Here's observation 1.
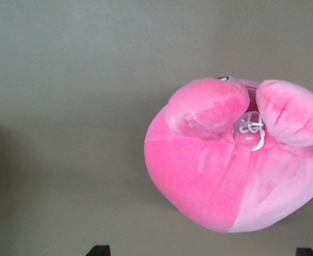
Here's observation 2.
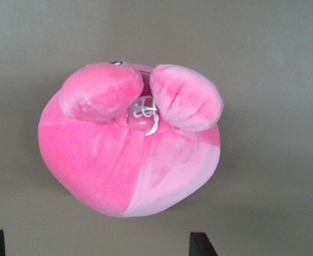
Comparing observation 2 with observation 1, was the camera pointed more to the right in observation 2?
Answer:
yes
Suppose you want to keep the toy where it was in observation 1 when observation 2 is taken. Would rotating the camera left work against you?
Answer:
no
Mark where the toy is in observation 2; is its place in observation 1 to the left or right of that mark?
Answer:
right
